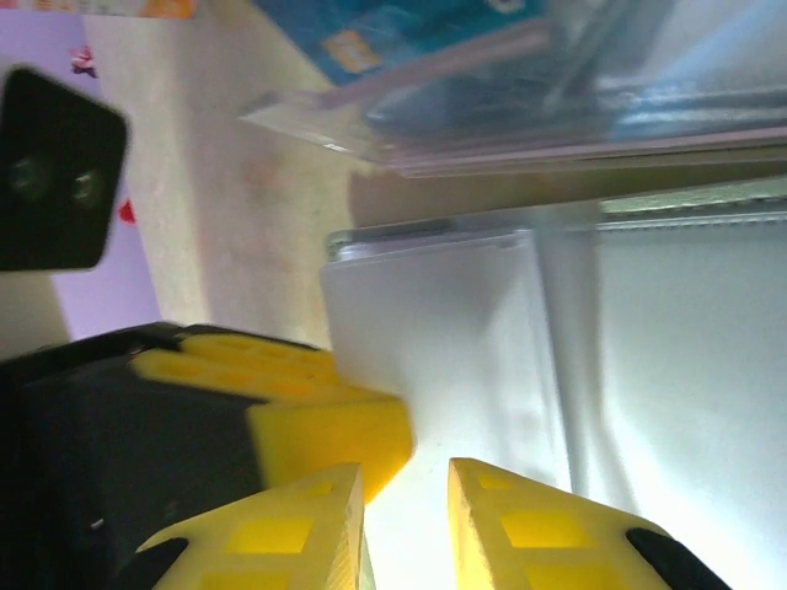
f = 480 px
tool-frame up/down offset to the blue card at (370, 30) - 7.9 centimeters up
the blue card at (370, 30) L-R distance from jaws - 0.6 centimeters to the left
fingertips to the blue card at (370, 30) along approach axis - 2.5 centimeters
